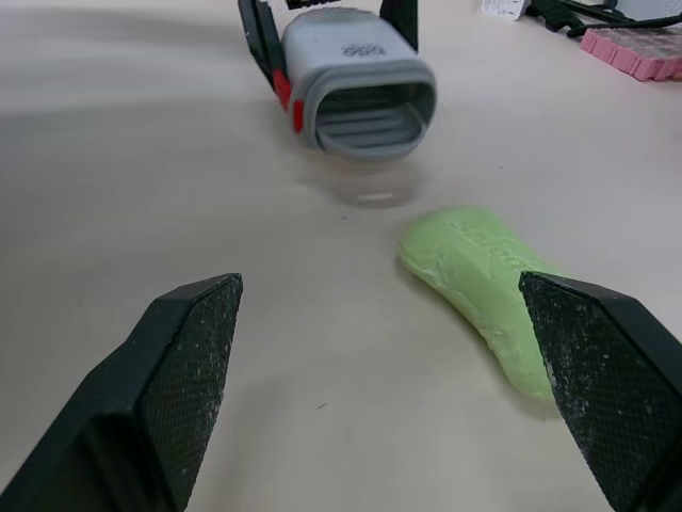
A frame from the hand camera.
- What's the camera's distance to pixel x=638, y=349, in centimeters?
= 6.4
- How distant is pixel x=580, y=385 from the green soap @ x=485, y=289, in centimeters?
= 7.2
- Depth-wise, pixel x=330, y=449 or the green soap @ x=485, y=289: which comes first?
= pixel x=330, y=449
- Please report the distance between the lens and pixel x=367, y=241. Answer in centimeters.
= 19.3
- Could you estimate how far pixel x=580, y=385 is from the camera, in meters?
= 0.079
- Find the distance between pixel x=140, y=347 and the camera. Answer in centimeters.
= 6.5
